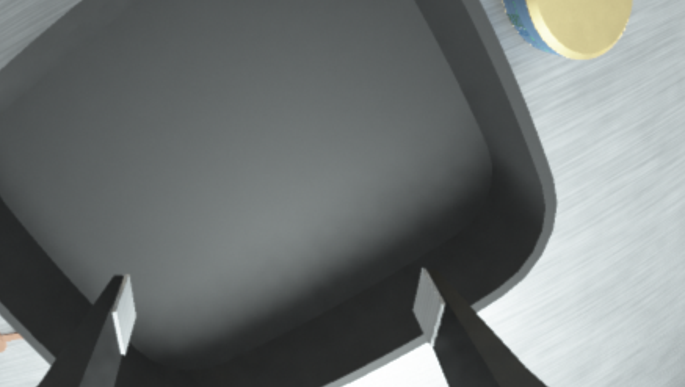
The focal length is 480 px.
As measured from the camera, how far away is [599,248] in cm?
35.0

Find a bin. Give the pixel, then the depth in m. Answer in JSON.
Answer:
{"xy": [251, 154], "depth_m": 0.261}

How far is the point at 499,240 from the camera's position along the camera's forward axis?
276mm

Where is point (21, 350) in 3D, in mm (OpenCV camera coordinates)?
(-236, 128, 292)

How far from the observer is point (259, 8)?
230 mm

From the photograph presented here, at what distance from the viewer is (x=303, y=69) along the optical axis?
0.25m

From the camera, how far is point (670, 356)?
0.45 m

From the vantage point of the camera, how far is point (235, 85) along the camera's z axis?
0.799 feet

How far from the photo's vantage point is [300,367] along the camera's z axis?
281 mm

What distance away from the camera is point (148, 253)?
27.3cm
